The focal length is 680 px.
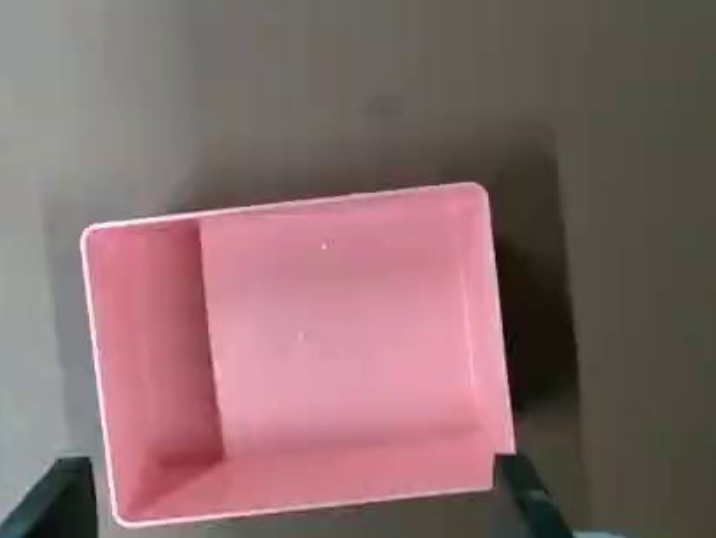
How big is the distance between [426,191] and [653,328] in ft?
0.85

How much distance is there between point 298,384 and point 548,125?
0.33 meters

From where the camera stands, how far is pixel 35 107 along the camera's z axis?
607mm

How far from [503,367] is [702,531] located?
0.28 metres

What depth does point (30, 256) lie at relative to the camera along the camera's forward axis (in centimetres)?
61.7

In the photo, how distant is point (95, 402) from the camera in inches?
24.67

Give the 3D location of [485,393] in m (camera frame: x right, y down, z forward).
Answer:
(0.111, 0.107, 0.602)

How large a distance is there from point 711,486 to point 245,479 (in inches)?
16.65

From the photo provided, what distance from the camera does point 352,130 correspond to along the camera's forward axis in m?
0.61

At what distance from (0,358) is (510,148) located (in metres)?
0.51

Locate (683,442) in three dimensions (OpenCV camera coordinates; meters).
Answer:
(0.297, 0.157, 0.637)

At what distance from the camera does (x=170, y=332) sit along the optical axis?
61.9cm

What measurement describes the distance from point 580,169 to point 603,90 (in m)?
0.07

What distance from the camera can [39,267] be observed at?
61.8 cm

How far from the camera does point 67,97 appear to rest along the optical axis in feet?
1.99

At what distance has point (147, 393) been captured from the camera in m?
0.61

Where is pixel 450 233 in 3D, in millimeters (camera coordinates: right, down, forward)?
(84, -33, 621)

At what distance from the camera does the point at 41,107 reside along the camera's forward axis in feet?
1.99
